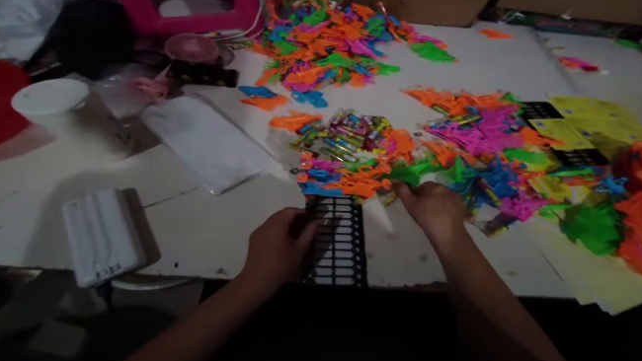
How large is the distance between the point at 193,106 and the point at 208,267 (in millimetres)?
360

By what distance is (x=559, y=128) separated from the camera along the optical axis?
58.2 cm

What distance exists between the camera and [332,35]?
0.62 meters

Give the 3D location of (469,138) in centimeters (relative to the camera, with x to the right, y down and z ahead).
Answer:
(26.6, -10.0, 54.0)

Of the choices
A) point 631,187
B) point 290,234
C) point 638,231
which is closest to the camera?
point 290,234

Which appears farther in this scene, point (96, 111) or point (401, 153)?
point (401, 153)

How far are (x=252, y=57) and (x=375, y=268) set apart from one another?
23.80 inches

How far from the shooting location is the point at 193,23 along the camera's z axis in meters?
0.60

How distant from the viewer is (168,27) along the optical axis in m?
0.59

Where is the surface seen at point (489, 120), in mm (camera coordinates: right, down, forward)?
(306, -144, 539)

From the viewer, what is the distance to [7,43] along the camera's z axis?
0.56 metres

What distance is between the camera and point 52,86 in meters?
0.38

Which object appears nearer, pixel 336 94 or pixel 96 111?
pixel 96 111

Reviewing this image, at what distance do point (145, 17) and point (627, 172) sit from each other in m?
0.96

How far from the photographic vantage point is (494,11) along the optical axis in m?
0.75

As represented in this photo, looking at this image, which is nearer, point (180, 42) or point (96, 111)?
point (96, 111)

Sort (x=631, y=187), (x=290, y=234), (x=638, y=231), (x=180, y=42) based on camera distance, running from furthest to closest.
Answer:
1. (x=180, y=42)
2. (x=631, y=187)
3. (x=638, y=231)
4. (x=290, y=234)

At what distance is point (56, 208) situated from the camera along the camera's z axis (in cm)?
47.3

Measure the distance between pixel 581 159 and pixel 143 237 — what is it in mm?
718

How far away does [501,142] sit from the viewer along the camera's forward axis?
1.757ft

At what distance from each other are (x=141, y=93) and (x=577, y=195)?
2.614 feet

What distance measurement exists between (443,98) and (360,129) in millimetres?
207

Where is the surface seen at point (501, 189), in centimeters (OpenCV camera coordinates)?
(27.4, 1.6, 47.9)
